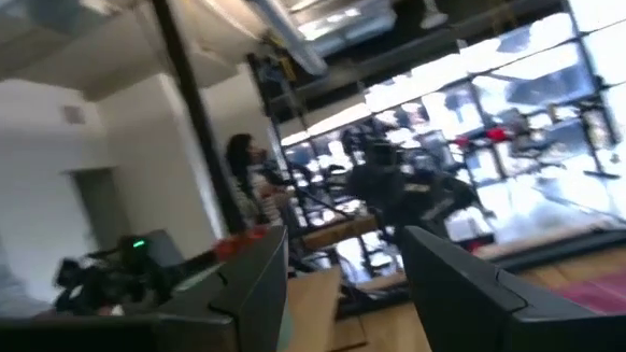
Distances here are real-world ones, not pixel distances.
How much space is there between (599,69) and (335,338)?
487.1 cm

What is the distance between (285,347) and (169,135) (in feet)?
12.570

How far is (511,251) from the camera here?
719 millimetres

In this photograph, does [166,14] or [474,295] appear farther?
[166,14]

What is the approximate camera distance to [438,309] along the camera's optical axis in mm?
83

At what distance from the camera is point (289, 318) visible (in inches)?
17.32

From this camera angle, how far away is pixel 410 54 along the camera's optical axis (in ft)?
14.404

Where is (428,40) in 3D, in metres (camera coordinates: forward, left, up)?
(4.324, -1.442, 1.688)

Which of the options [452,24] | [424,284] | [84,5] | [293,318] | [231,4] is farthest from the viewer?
[452,24]

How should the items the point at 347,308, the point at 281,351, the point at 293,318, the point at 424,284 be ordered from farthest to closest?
1. the point at 347,308
2. the point at 293,318
3. the point at 281,351
4. the point at 424,284

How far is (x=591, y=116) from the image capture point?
4.000 meters

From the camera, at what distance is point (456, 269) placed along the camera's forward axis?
0.249ft

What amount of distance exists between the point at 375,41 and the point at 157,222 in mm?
3415

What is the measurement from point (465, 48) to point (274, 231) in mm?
4831

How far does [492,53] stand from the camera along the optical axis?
419.5 cm

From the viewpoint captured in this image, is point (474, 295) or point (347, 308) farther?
point (347, 308)

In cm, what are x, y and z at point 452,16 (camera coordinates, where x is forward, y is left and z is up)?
(423.4, -170.6, 194.8)

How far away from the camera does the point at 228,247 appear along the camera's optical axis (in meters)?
0.511

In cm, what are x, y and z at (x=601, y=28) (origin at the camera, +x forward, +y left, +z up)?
(388.1, -328.8, 167.7)

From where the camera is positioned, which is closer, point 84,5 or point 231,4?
point 84,5

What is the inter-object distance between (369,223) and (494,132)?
3.275 m

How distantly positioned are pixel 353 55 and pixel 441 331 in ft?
15.599

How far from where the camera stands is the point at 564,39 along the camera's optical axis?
13.150 ft
